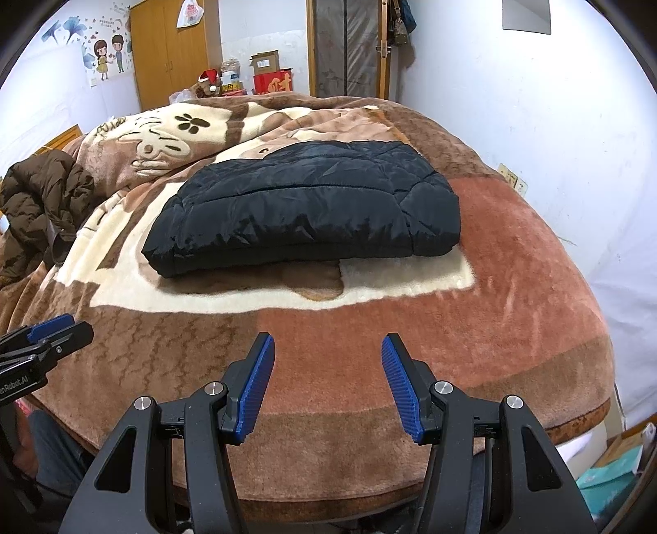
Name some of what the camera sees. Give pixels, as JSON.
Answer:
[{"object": "brown coat", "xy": [46, 205]}]

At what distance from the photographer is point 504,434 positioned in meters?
0.053

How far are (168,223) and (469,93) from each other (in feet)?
6.048

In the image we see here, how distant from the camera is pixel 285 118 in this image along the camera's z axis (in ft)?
2.811

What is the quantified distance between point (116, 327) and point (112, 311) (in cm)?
4.8

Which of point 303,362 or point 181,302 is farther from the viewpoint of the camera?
point 181,302

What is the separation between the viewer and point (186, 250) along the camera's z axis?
1.046 feet

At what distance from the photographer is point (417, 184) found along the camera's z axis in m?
0.342

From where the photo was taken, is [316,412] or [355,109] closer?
[316,412]

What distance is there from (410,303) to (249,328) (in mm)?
214

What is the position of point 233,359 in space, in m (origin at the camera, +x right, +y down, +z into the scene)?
(-0.111, 0.099, 0.275)

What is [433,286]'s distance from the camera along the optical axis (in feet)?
1.107

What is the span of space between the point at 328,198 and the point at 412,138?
525 millimetres

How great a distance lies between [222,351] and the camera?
282 millimetres

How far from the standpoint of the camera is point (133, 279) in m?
0.385

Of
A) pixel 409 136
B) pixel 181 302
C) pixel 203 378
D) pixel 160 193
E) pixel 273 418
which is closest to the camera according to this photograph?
pixel 273 418

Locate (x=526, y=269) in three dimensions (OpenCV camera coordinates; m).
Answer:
(0.313, -0.010, 0.307)

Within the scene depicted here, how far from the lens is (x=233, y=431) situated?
63 millimetres
